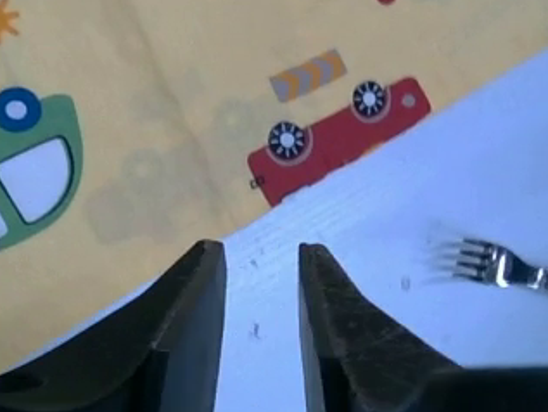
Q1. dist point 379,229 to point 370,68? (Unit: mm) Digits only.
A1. 84

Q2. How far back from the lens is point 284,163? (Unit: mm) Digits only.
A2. 327

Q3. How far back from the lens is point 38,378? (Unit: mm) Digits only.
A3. 76

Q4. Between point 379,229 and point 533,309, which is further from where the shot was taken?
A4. point 533,309

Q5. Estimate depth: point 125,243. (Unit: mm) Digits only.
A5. 301

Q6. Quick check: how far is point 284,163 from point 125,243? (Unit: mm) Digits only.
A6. 84

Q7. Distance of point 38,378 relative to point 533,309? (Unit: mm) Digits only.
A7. 387

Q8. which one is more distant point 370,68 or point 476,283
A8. point 476,283

